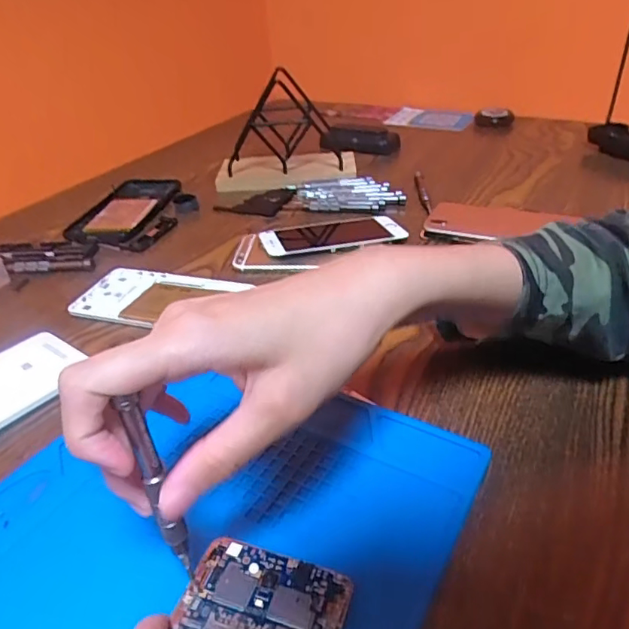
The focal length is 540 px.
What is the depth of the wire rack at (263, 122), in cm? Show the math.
Edges: (287, 71), (229, 177)
Physical size ≈ 14.7 cm
Size in the image = √((287 − 229)² + (177 − 71)²) = 121 px
Distance from the camera = focal length × physical size / size in the image = 540 × 14.7 / 121 = 65.6 cm
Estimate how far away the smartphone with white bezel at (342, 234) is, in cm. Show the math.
Edges: (261, 246), (404, 228)
Physical size ≈ 13.9 cm
Size in the image = √((404 − 261)² + (246 − 228)²) = 144 px
Distance from the camera = focal length × physical size / size in the image = 540 × 13.9 / 144 = 52.1 cm
